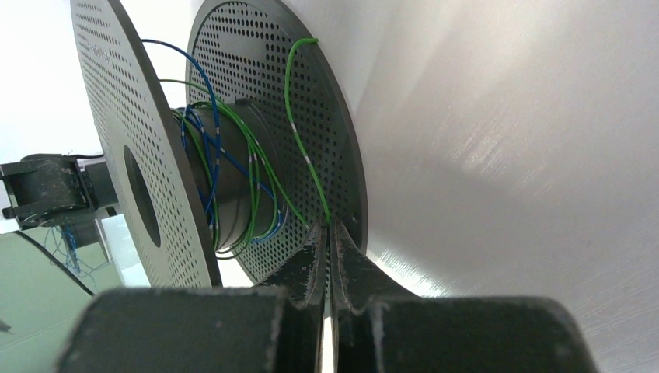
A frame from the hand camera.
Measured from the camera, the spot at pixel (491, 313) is 1.3 in away.
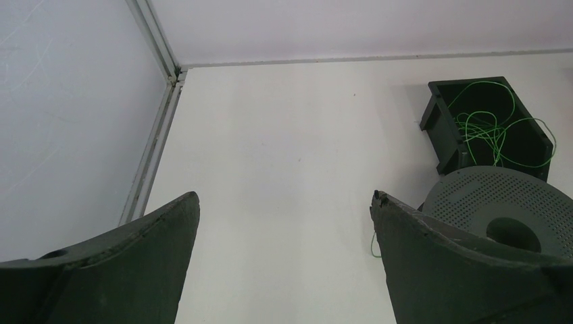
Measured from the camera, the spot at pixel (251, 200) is 17.6 in away.
